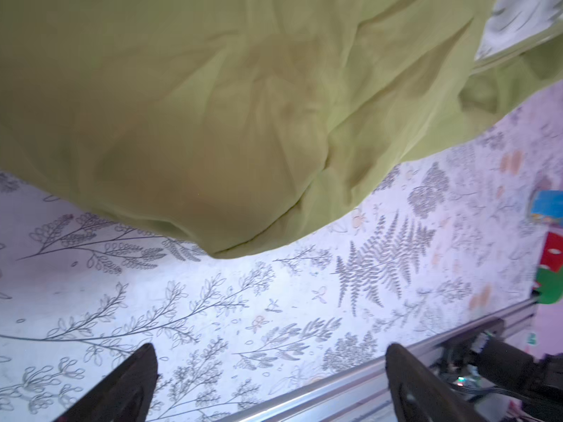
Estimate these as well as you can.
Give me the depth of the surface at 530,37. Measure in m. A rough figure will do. 0.22 meters
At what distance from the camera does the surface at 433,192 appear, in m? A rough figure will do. 0.28 meters
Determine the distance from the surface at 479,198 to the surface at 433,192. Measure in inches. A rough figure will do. 5 inches
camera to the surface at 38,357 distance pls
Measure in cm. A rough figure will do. 12 centimeters
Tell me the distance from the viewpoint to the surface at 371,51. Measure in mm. 117 millimeters
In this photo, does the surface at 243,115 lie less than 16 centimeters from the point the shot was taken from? yes
